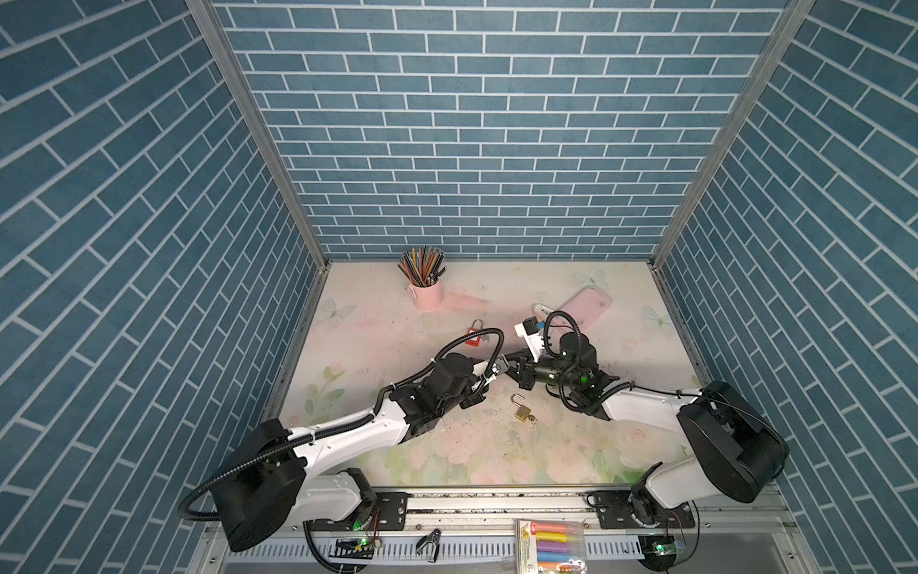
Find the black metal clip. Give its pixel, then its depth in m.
(433, 537), 0.708 m
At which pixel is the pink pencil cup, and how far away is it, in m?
(429, 299), 1.067 m
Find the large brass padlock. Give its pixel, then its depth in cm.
(522, 413), 88.2 cm
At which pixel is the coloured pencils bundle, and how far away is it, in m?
(423, 266), 1.054 m
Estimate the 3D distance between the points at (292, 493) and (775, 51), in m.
1.212
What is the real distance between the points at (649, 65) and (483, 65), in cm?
38.1
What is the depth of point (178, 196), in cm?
66.3
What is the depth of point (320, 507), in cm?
55.8
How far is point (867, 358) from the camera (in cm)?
60.0
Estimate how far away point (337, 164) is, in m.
0.993
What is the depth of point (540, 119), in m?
0.890
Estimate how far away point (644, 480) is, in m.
0.651
